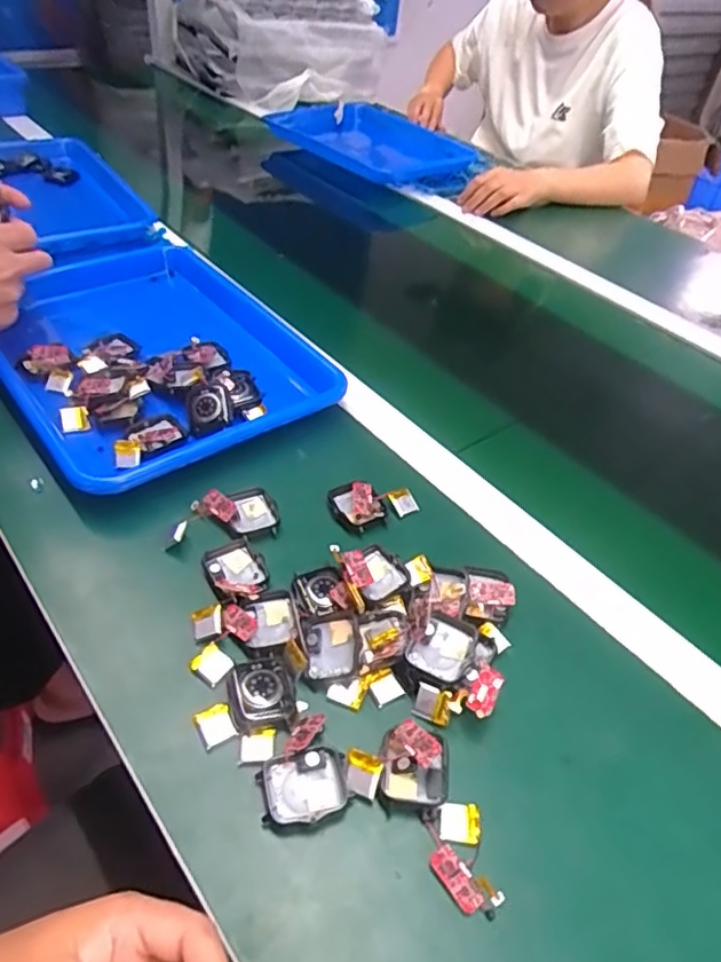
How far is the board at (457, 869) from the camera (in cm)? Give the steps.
Endpoints: (423, 816), (492, 920)
Physical size ≈ 6.4 cm
Size in the image = √((492 − 423)² + (920 − 816)²) = 125 px
Focal length ≈ 640 px
Depth = focal length × physical size ÷ size in the image = 640 × 6.4 ÷ 125 = 32.8 cm
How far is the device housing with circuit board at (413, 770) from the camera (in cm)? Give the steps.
Endpoints: (414, 719), (414, 808)
Physical size ≈ 4.9 cm
Size in the image = 808 − 719 = 89 px
Depth = focal length × physical size ÷ size in the image = 640 × 4.9 ÷ 89 = 35.2 cm
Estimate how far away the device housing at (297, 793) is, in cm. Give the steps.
Endpoints: (257, 784), (344, 769)
Physical size ≈ 4.8 cm
Size in the image = √((344 − 257)² + (784 − 769)²) = 88 px
Depth = focal length × physical size ÷ size in the image = 640 × 4.8 ÷ 88 = 34.9 cm
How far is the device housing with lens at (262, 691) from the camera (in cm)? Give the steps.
Endpoints: (262, 659), (262, 728)
Physical size ≈ 4.2 cm
Size in the image = 728 − 659 = 69 px
Depth = focal length × physical size ÷ size in the image = 640 × 4.2 ÷ 69 = 39.0 cm
